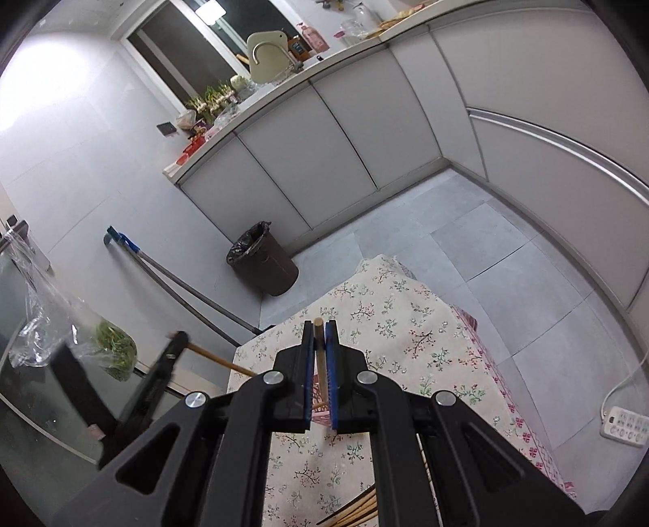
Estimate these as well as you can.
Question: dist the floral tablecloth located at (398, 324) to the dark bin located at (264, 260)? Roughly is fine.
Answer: 786 mm

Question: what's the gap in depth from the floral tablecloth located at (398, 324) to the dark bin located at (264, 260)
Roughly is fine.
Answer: 660 mm

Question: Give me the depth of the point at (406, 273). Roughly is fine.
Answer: 635 mm

